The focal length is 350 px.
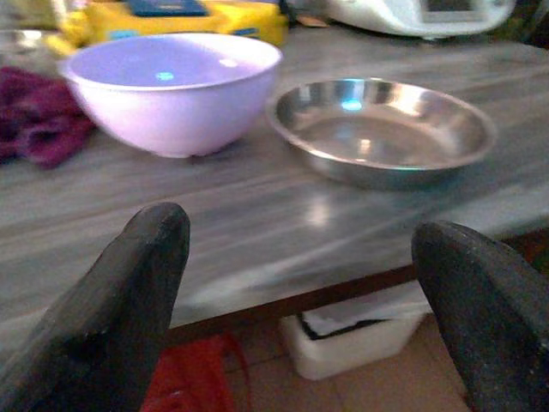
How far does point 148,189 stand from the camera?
0.222 metres

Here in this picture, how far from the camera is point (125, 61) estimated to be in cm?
26.9

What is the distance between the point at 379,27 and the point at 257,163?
453mm

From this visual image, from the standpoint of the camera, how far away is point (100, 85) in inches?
7.64

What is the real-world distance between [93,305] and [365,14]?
638 mm

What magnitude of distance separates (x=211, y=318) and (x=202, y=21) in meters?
0.378

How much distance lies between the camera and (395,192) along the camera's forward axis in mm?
225

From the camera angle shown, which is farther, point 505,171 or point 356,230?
point 505,171

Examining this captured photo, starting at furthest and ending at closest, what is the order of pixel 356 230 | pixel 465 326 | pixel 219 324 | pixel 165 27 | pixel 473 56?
pixel 473 56, pixel 165 27, pixel 356 230, pixel 219 324, pixel 465 326

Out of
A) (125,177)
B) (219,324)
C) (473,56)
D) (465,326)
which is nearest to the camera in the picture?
(465,326)

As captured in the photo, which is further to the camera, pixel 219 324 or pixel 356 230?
pixel 356 230

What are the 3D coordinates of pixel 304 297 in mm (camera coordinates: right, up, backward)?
(14, -47, -181)

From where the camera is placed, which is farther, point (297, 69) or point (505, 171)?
point (297, 69)

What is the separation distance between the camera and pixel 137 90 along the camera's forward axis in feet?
0.619

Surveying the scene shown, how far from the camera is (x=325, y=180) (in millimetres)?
233

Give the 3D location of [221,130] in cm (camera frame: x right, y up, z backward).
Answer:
(-3.7, 5.0, -22.9)

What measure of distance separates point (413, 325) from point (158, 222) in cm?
85.4

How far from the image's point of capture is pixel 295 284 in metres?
0.177

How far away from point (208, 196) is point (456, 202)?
0.514ft

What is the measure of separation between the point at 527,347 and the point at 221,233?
0.151 meters

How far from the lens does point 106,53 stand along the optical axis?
258mm

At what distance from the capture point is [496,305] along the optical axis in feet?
0.221

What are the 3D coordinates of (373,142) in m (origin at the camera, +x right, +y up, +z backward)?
(0.075, 0.050, -0.272)
